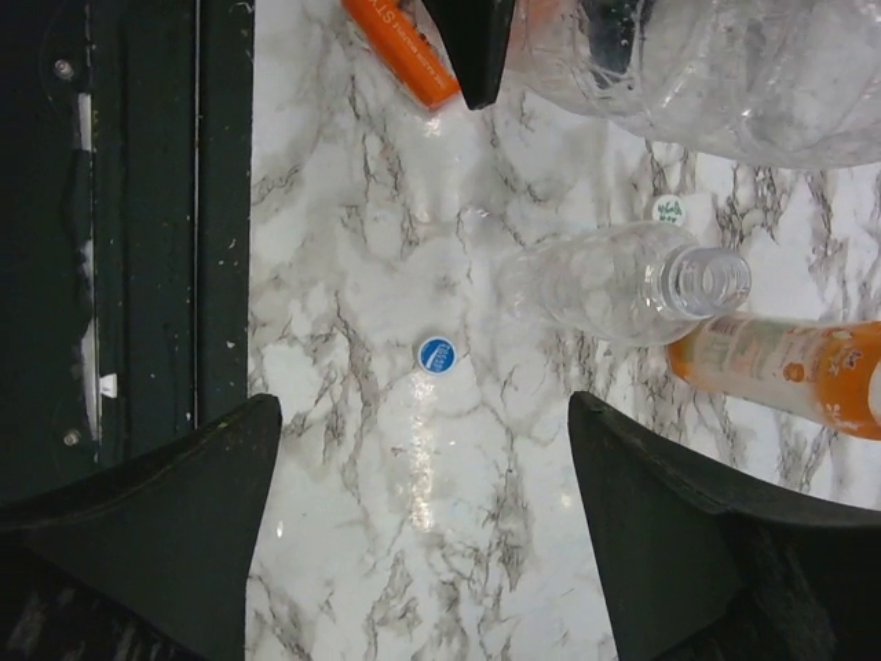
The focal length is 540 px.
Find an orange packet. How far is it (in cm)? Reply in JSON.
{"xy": [390, 30], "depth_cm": 35.4}
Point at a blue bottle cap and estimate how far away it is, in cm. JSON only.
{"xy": [435, 357], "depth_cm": 39.1}
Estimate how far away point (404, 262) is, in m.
0.396
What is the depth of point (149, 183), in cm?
36.0
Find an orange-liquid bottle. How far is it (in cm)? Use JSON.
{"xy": [808, 371], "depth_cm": 29.9}
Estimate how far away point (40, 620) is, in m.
0.063
